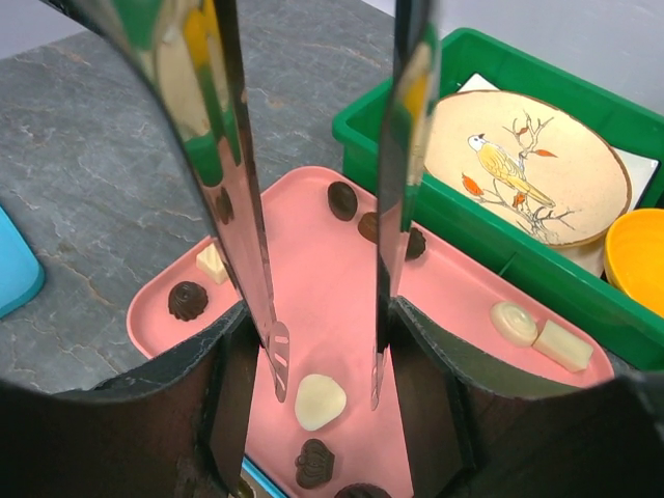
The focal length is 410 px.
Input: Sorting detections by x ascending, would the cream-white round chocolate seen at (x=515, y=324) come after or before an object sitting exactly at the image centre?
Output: after
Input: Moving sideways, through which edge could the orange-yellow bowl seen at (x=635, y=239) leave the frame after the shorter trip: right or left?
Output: right
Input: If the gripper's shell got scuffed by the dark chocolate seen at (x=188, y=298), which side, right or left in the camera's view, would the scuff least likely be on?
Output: right
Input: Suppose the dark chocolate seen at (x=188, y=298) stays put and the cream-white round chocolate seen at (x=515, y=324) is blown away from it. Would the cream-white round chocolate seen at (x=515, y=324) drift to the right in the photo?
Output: yes
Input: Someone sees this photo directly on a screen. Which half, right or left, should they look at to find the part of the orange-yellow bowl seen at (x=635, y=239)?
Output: right
